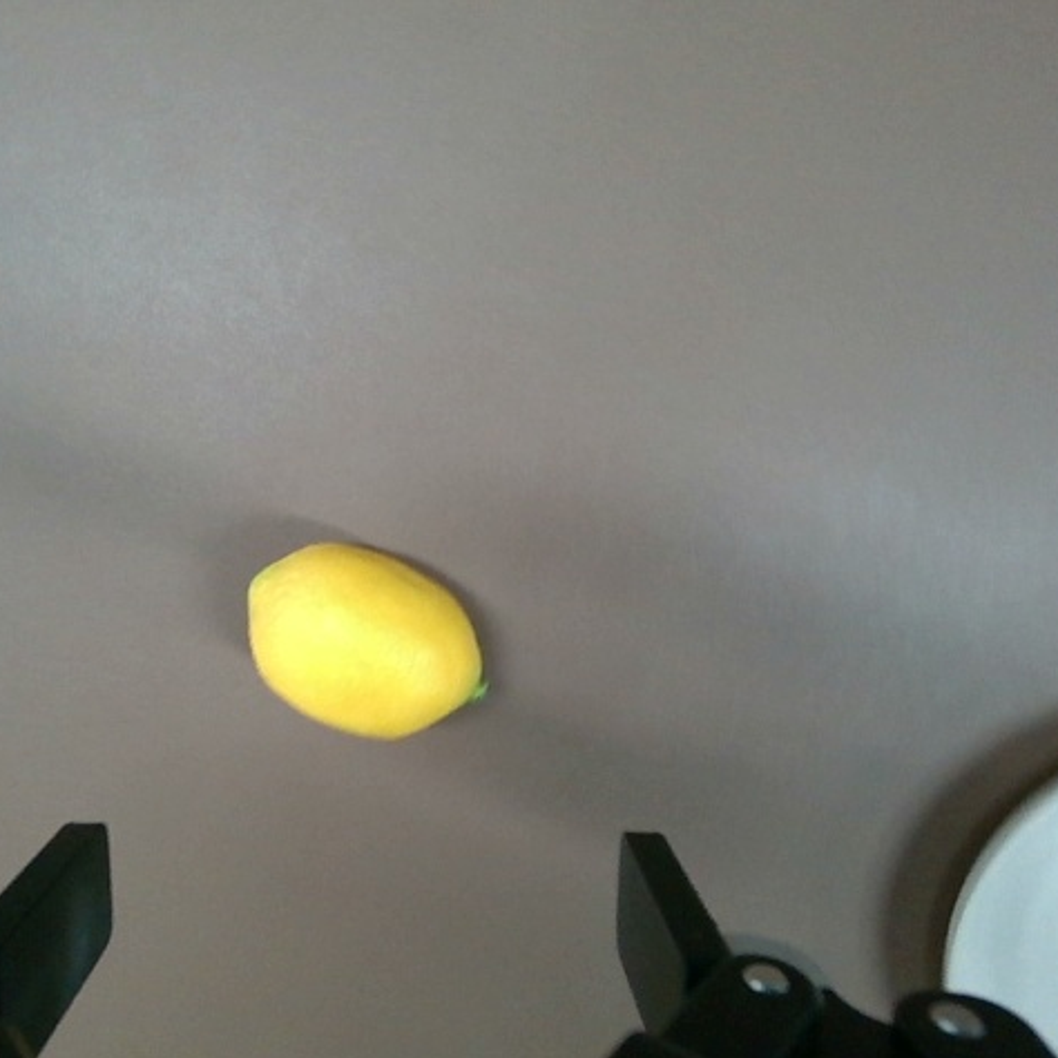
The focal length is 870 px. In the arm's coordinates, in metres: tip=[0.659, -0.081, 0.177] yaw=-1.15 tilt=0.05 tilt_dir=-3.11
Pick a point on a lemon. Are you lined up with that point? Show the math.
Lemon: at (360, 641)
Spot straight below the gripper: (397, 678)
Gap right in the image ≈ -0.012 m
Gap up in the image ≈ 0.013 m
Image right, in the arm's axes = (cos(yaw), sin(yaw)) = (cos(-1.15), sin(-1.15)) = (0.408, -0.913)
Image up, in the arm's axes = (-sin(yaw), cos(yaw)) = (0.913, 0.408)
Move = gap right × image right + gap up × image up = -0.012 × (0.408, -0.913) + 0.013 × (0.913, 0.408) = (0.007, 0.016) m
New position = tip + move = (0.659, -0.081) + (0.007, 0.016) = (0.666, -0.065) m
Distance to move = √(0.007² + 0.016²) = 0.017 m
Lined up (within 0.02 m)? 0.017 < 0.02, so yes
